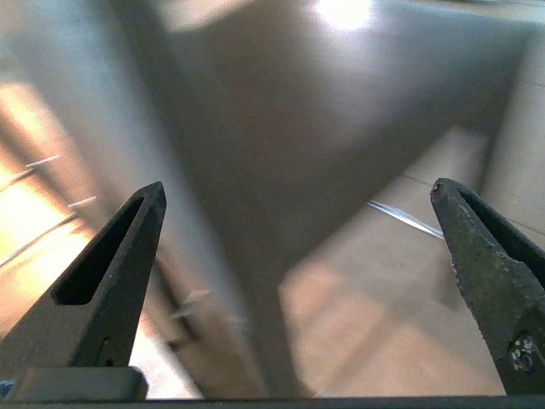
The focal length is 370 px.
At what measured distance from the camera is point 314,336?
0.749 m

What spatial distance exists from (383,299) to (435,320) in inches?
4.09

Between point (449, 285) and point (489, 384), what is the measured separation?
0.196 meters

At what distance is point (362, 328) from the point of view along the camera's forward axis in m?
0.746

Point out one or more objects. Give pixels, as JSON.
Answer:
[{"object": "blurred stool", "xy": [259, 139]}]

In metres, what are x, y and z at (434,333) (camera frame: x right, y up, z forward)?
(0.312, -0.249, 0.714)

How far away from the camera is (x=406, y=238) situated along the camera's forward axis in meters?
0.871

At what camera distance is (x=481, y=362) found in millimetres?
666

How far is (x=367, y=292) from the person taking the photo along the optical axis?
79.6 centimetres

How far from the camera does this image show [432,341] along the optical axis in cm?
70.7

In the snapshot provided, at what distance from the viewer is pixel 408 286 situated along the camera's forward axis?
79.1cm

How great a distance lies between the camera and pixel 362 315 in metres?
0.763

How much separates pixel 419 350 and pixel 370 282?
0.166 metres

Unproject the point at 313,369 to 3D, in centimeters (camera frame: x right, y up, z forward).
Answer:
(7.7, -31.3, 70.8)
